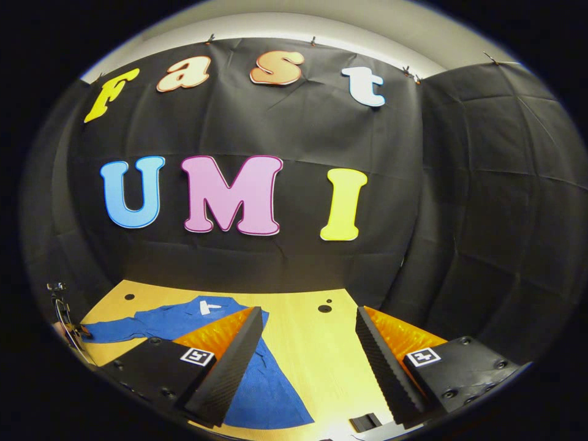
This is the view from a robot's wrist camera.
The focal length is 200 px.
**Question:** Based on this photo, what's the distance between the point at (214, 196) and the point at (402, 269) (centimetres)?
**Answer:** around 92.8 cm

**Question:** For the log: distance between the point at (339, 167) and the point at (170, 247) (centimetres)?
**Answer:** around 75.9 cm

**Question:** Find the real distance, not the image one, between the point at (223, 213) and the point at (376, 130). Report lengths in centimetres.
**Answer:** around 71.9 cm

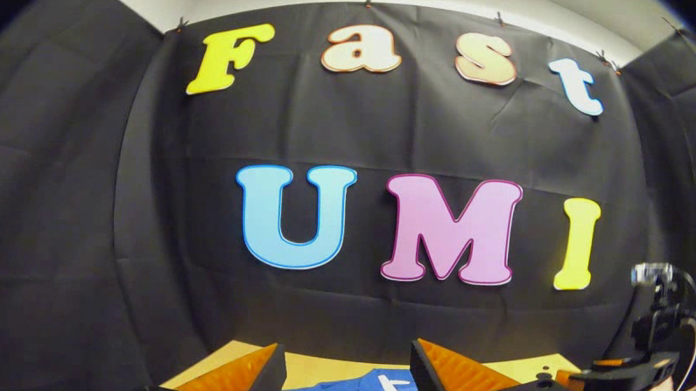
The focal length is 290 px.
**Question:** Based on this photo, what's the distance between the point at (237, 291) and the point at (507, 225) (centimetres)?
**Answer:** around 80.3 cm

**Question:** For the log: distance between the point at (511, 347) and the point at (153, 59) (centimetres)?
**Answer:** around 171.2 cm

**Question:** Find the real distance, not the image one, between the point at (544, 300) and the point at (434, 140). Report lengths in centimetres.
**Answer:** around 63.1 cm

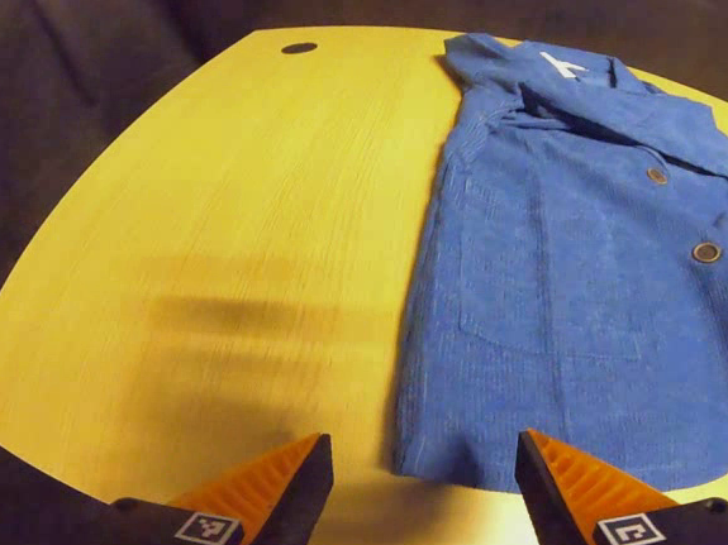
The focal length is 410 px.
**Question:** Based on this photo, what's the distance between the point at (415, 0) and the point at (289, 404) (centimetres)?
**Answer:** around 68.6 cm

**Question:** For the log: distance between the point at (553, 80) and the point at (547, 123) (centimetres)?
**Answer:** around 10.7 cm

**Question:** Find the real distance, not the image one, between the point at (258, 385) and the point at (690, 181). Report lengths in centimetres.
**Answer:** around 42.5 cm

